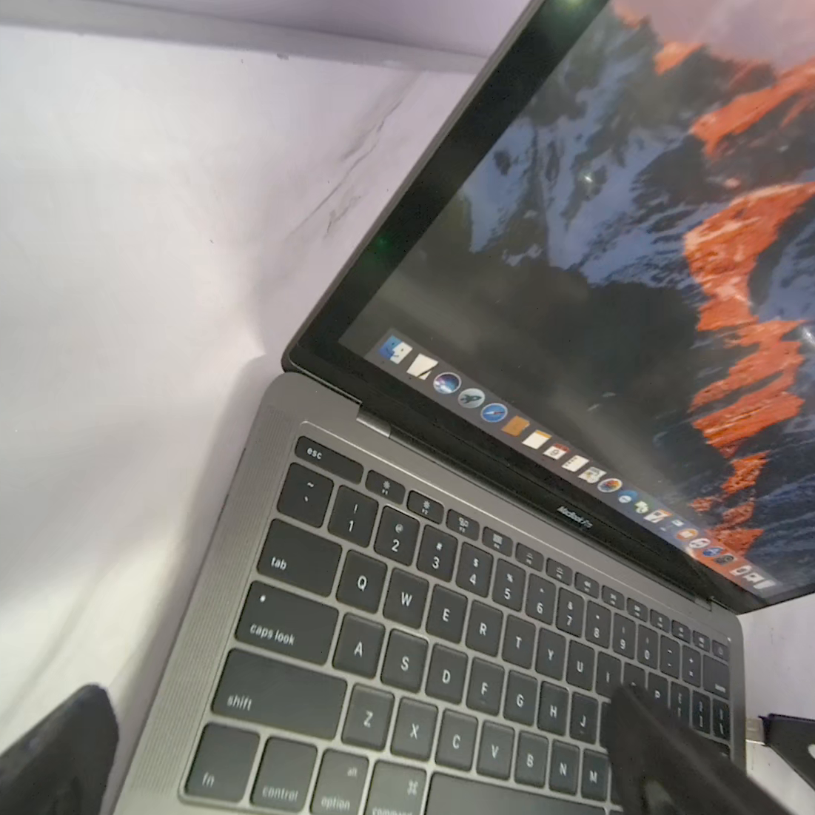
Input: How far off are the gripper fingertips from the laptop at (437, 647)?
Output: 93 millimeters
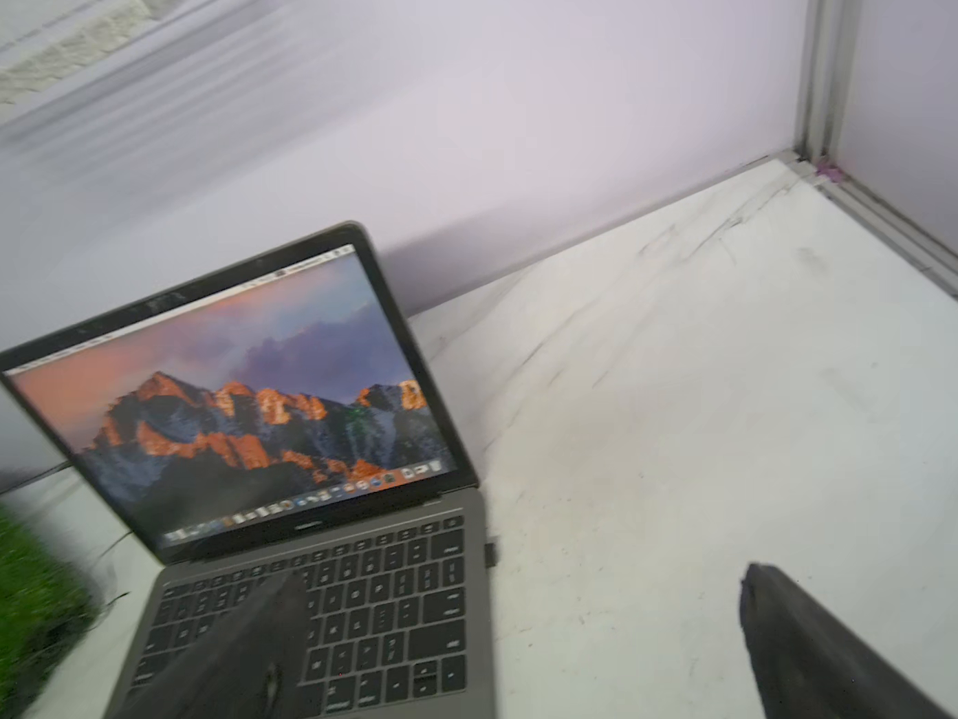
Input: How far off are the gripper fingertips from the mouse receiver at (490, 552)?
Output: 253 millimeters
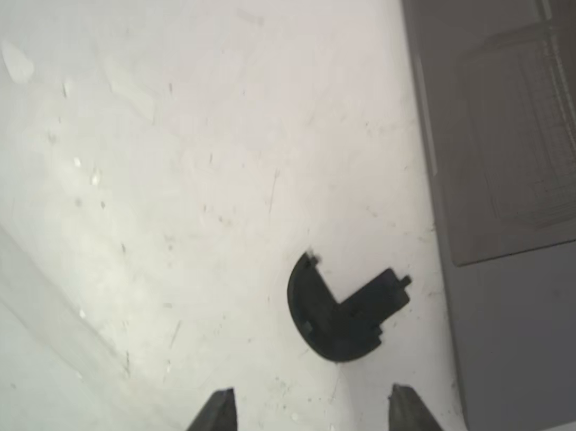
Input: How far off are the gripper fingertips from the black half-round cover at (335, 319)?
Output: 80 millimeters
